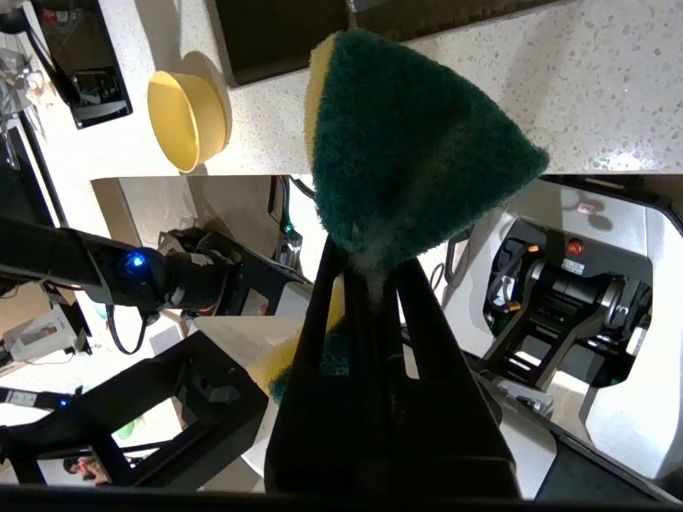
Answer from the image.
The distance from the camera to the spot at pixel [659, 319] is 0.867 m.
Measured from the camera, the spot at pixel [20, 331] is 2.003 m away.
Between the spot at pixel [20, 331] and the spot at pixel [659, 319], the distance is 2.361 m.
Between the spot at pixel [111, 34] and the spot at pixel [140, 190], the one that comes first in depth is the spot at pixel [111, 34].
